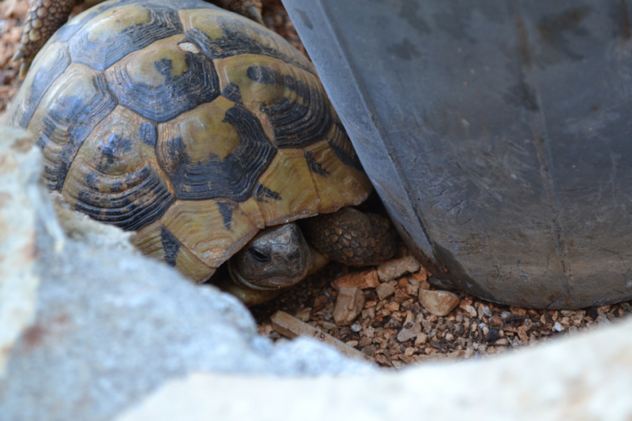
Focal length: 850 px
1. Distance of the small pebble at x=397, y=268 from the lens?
Close to 262mm.
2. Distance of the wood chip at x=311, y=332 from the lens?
Close to 249mm.
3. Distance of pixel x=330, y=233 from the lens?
Close to 263mm.
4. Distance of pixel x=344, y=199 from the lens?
Close to 257mm.
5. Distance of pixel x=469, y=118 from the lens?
Close to 189mm.
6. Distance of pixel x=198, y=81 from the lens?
Close to 251mm.
